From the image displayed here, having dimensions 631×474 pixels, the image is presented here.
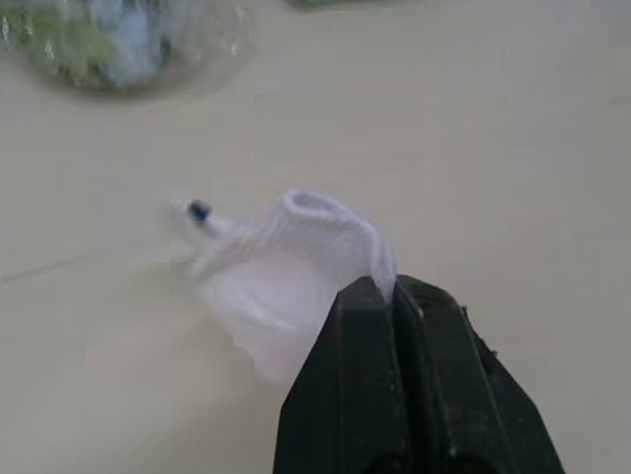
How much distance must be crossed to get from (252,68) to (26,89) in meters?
0.137

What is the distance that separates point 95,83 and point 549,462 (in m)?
0.300

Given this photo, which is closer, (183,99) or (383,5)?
(183,99)

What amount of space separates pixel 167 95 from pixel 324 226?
24.8 cm

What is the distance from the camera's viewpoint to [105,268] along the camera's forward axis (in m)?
0.245

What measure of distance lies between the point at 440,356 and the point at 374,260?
0.104 ft

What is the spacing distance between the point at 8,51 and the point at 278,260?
0.998ft

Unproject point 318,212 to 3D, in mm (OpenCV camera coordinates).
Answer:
(1, -6, 115)

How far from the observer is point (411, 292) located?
83 millimetres

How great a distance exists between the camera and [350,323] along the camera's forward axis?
0.073m

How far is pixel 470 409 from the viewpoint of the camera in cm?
6.0

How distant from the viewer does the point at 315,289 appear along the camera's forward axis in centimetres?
11.3

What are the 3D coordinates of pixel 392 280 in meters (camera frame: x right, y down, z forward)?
(0.014, 0.008, 0.093)

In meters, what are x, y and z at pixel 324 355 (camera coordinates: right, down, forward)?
(0.001, 0.016, 0.069)

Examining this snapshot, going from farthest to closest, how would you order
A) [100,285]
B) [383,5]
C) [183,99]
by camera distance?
1. [383,5]
2. [183,99]
3. [100,285]

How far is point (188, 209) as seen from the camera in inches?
10.58

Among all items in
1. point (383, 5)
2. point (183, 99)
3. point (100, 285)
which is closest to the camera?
point (100, 285)

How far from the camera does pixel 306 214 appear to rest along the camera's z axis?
0.380 ft

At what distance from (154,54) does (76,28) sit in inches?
1.52

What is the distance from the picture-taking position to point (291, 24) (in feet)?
1.294

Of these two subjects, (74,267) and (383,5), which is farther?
(383,5)

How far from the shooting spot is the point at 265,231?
120 mm
